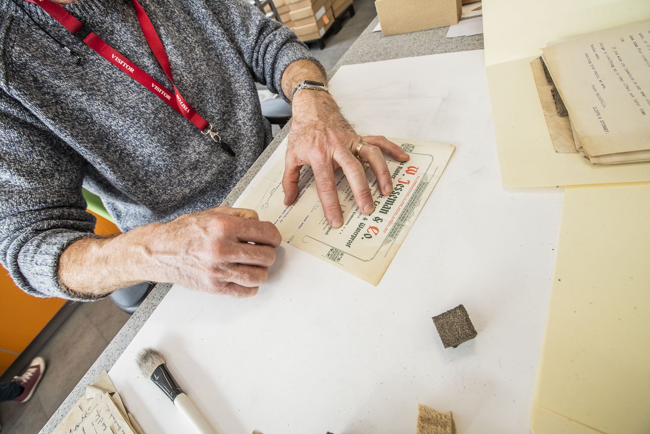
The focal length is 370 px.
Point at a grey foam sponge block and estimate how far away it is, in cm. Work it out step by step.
Pixel: (454, 326)
Opposite edges: (442, 313), (467, 340)
Size in the image = sqrt((467 - 442)^2 + (340 - 313)^2) = 37 px
Physical size: about 3.3 cm
Depth = focal length * physical size / size in the image = 370 * 3.3 / 37 = 33.0 cm
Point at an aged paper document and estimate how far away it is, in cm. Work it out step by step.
Pixel: (357, 228)
Opposite edges: (236, 205), (428, 197)
Size in the image = sqrt((428 - 236)^2 + (205 - 197)^2) = 192 px
Physical size: about 23.4 cm
Depth = focal length * physical size / size in the image = 370 * 23.4 / 192 = 45.1 cm
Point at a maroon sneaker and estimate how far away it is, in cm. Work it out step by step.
Pixel: (30, 379)
Opposite edges: (19, 401), (41, 357)
Size in the image = sqrt((41 - 19)^2 + (401 - 357)^2) = 49 px
Physical size: about 16.3 cm
Depth = focal length * physical size / size in the image = 370 * 16.3 / 49 = 123.1 cm
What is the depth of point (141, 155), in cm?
58.3
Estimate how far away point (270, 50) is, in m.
0.675
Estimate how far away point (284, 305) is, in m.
0.407
